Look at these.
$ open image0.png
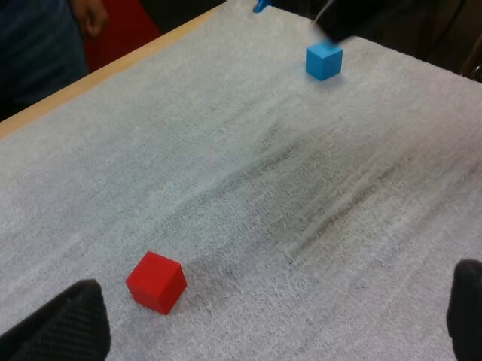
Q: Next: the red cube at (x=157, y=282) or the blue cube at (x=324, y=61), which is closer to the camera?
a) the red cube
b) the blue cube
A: a
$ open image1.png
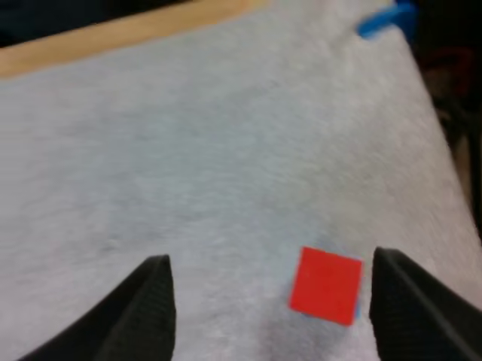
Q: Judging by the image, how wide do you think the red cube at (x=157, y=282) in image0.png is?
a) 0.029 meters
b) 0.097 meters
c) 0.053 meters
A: c
